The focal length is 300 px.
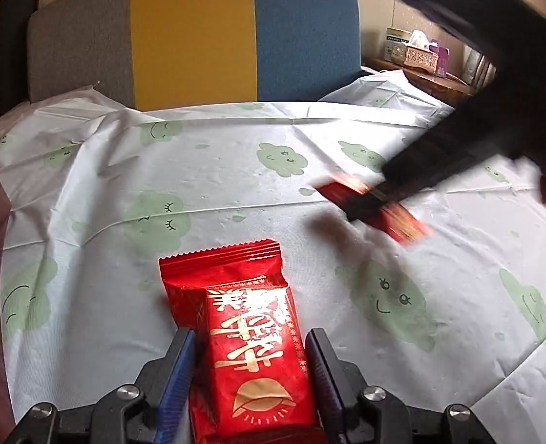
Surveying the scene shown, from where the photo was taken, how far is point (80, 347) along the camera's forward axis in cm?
10.9

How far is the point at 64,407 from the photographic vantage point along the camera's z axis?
85mm

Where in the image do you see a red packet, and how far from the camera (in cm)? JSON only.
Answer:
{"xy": [252, 365], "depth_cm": 9.3}

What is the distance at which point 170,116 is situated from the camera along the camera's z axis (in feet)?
1.14

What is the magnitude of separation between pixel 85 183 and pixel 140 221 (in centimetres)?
9.2

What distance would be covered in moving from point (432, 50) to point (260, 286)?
1375 millimetres

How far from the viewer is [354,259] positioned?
0.565 feet

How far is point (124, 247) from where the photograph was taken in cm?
16.2

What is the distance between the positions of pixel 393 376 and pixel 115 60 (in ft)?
3.20

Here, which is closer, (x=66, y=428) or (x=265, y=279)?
(x=66, y=428)

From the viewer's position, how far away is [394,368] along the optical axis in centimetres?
11.6

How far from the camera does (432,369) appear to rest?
115mm

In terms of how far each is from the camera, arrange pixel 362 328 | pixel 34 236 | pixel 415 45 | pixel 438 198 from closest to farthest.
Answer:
pixel 362 328, pixel 34 236, pixel 438 198, pixel 415 45

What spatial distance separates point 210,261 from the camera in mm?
143

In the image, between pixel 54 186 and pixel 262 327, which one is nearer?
pixel 262 327

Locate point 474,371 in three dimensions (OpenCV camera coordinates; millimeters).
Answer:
(105, 71, 113)

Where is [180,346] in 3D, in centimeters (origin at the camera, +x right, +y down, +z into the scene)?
(-3.1, 4.2, 9.2)

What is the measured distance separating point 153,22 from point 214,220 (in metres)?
0.85
